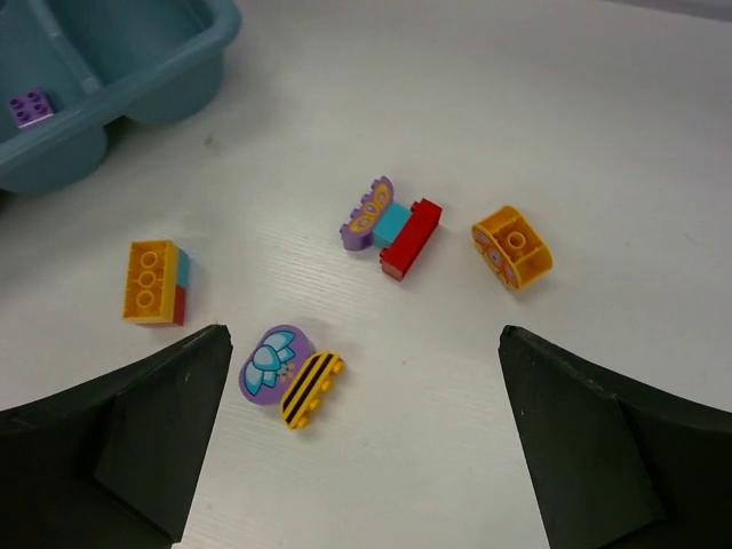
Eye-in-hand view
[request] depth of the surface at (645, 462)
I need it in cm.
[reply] 7.0 cm
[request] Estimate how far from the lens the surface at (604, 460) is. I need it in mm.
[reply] 82 mm
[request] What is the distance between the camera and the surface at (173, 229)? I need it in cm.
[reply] 40.3 cm
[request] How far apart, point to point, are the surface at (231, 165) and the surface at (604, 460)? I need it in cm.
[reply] 39.9 cm
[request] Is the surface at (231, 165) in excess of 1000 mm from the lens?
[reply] no
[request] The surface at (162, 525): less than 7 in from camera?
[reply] yes
